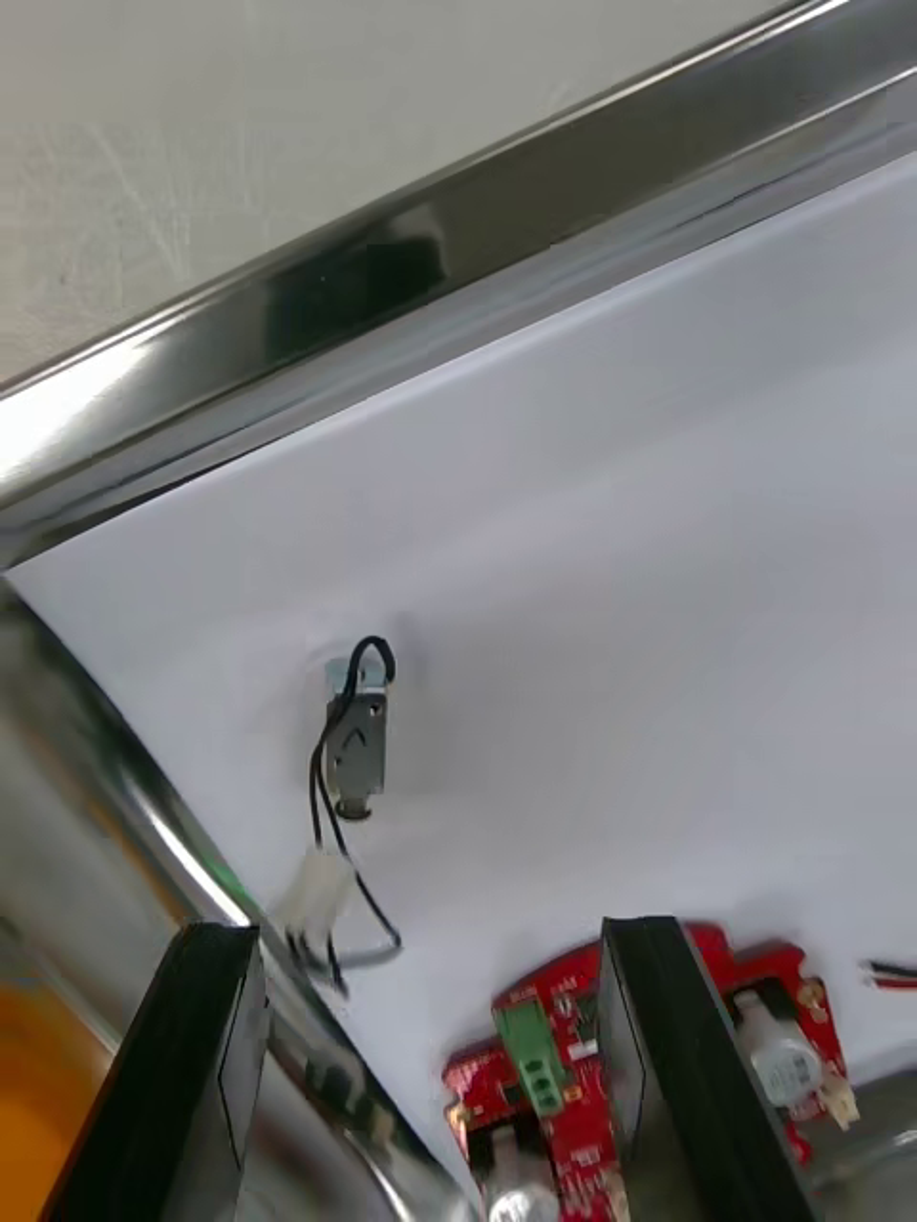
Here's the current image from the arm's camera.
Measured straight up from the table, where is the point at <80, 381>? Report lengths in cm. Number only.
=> 3.0
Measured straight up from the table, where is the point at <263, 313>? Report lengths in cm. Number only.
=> 3.0
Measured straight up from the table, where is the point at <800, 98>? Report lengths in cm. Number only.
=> 3.0
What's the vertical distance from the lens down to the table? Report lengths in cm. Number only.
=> 12.2
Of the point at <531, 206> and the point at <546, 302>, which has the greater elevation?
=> point at <531, 206>
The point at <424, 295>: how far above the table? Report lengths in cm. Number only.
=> 3.0
